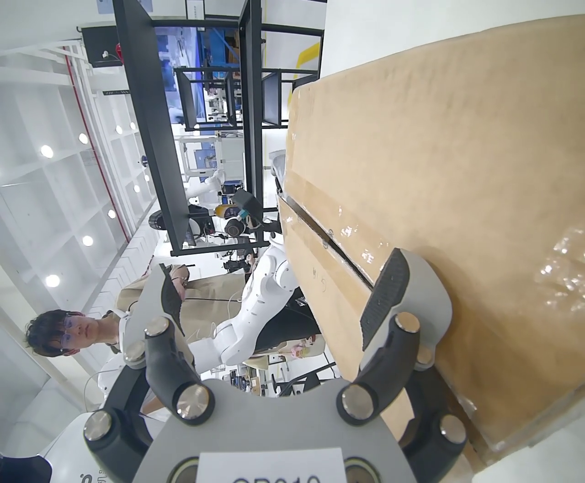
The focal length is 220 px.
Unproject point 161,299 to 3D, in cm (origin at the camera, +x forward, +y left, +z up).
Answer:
(9.0, 5.3, -2.6)

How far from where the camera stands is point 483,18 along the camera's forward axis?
0.601ft

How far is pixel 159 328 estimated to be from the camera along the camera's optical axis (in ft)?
0.250

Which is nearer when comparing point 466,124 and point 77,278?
point 466,124

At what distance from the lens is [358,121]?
0.132 metres

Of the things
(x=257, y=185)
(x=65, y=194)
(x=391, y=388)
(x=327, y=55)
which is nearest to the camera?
(x=391, y=388)

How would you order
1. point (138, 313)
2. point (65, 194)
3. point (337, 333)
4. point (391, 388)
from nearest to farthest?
point (391, 388)
point (138, 313)
point (337, 333)
point (65, 194)

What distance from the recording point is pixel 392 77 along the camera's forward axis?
10.2 centimetres

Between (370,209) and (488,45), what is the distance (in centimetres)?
8.2

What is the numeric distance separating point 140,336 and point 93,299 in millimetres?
5349

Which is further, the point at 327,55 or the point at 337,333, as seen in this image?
the point at 327,55

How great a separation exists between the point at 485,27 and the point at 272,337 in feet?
3.194

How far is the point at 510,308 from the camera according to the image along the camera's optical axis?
0.219 feet

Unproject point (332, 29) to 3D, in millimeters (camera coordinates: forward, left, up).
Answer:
(456, -92, 455)

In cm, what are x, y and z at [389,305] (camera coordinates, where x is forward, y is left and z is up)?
(8.1, -3.7, -2.5)

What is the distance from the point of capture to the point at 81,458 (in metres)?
0.314

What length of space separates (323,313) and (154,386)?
18.4cm

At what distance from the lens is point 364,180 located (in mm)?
133

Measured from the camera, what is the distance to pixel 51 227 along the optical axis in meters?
3.415

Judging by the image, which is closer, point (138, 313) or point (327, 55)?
point (138, 313)

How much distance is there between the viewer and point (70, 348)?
764mm

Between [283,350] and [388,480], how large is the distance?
1266mm

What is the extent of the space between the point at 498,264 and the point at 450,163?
0.126 ft
